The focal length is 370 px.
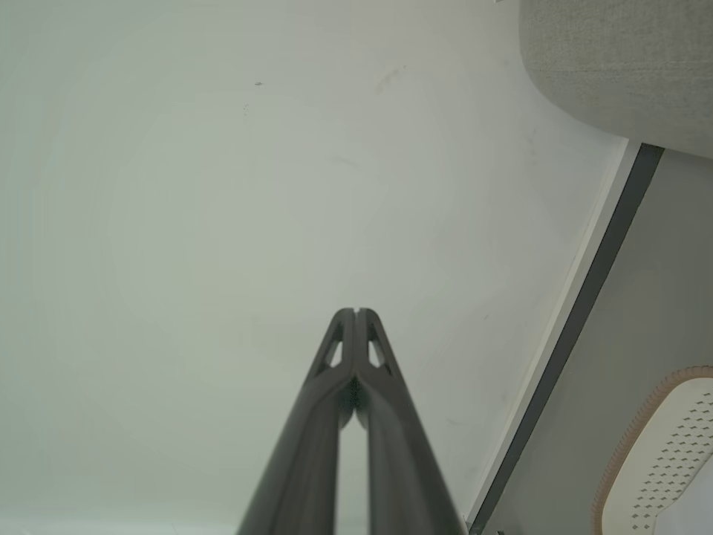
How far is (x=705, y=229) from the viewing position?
0.470 meters

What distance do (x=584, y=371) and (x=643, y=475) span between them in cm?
30.9

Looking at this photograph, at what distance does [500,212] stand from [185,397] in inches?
26.36

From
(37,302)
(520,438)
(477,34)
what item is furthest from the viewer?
(520,438)

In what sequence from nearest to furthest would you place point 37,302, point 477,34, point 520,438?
point 477,34 → point 37,302 → point 520,438

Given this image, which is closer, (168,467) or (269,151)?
(269,151)

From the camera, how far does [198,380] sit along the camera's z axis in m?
0.677

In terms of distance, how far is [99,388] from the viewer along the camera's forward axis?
2.204ft

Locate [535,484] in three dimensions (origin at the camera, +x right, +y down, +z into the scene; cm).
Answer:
(39.5, 47.7, 74.4)

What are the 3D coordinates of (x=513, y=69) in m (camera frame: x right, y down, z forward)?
(0.207, -0.262, 0.489)

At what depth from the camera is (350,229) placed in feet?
1.872

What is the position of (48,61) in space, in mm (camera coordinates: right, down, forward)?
(-391, -262, 460)

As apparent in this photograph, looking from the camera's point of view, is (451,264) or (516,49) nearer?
(516,49)

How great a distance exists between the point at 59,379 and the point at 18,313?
0.149 metres

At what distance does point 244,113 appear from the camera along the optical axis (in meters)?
0.501

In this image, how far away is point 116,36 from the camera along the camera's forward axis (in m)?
0.457

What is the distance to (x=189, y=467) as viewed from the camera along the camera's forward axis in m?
0.774

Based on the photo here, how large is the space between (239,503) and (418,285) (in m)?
0.702

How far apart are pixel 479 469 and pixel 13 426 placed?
40.32 inches

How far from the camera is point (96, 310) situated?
0.603m

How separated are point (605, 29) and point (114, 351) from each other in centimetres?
78.5

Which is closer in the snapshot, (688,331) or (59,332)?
(688,331)

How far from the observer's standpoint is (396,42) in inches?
18.67
